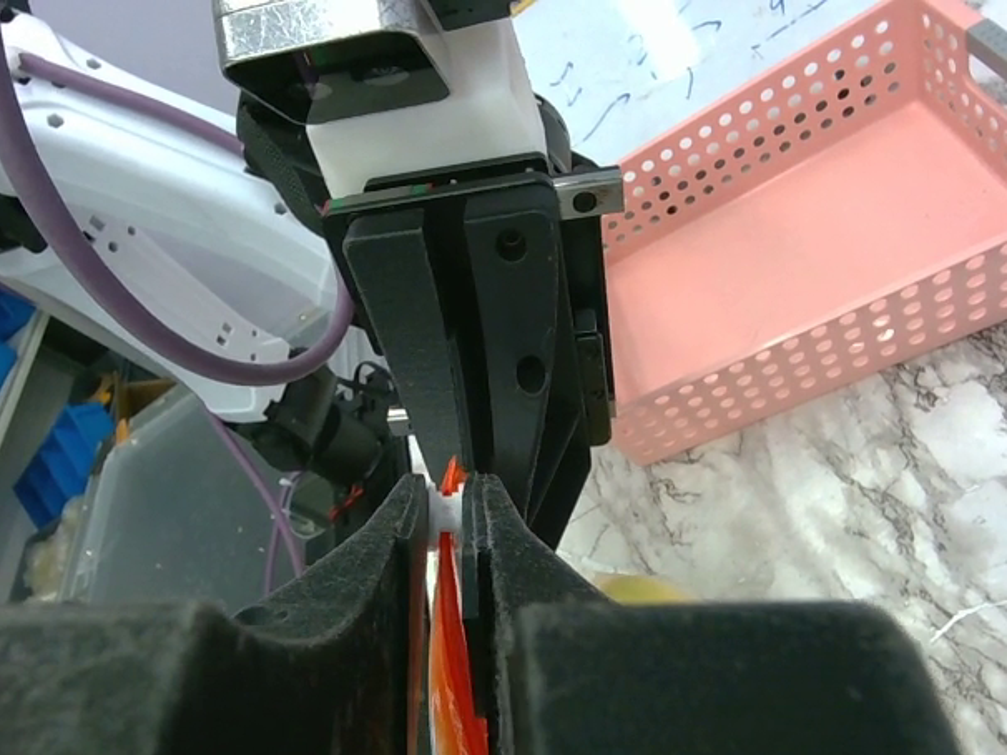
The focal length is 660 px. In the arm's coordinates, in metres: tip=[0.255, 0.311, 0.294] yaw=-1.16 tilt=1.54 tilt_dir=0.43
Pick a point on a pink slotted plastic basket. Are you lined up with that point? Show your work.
Pink slotted plastic basket: at (810, 236)
Spot straight below the gripper: (761, 707)
Error right in the image ≈ 0.114 m
Error up in the image ≈ 0.287 m
Image right, in the arm's axes = (cos(yaw), sin(yaw)) = (cos(-1.16), sin(-1.16)) = (0.399, -0.917)
Image up, in the arm's axes = (-sin(yaw), cos(yaw)) = (0.917, 0.399)
Move = error right * image right + error up * image up = 0.114 * (0.399, -0.917) + 0.287 * (0.917, 0.399) = (0.309, 0.010) m
New position = tip + move = (0.255, 0.311) + (0.309, 0.010) = (0.564, 0.321) m
Length of the move = sqrt(0.309^2 + 0.010^2) = 0.309 m
Lined up (within 0.02 m)? 0.309 >= 0.02, so no
